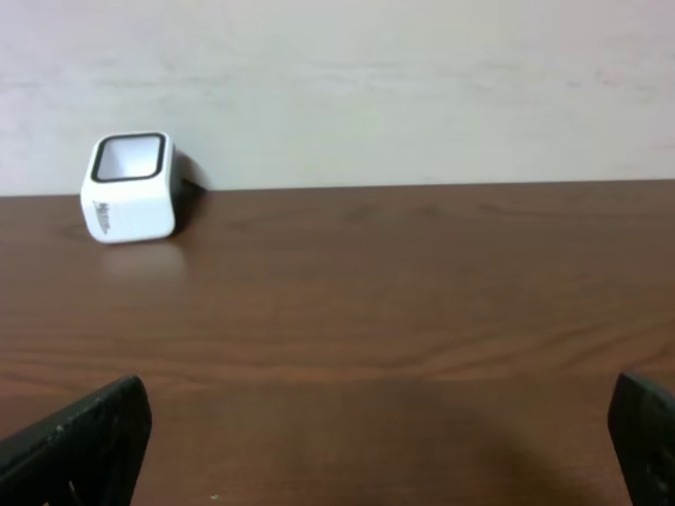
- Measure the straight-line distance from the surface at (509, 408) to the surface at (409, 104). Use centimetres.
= 37.5
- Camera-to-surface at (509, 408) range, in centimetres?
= 28.6
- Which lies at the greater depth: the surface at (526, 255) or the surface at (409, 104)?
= surface at (409, 104)
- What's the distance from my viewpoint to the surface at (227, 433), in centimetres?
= 29.0
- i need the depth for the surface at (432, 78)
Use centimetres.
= 52.0
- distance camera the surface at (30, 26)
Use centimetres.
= 52.3
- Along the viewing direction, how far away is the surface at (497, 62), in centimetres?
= 50.6
